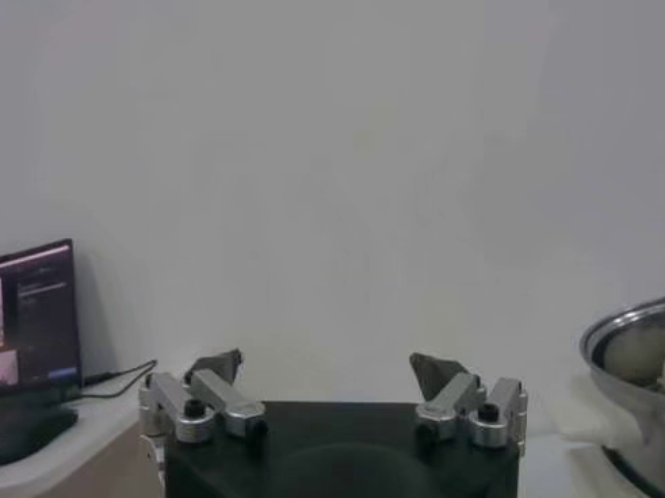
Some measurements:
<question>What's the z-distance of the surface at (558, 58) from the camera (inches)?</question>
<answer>24.7 in</answer>
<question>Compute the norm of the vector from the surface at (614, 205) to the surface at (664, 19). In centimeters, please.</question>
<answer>24.7 cm</answer>
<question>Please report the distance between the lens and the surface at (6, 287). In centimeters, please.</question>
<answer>74.6 cm</answer>
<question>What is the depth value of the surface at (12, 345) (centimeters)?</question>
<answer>72.9 cm</answer>
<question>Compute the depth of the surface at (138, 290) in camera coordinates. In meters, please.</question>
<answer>0.740 m</answer>
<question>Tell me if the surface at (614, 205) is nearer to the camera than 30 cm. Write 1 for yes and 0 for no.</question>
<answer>0</answer>
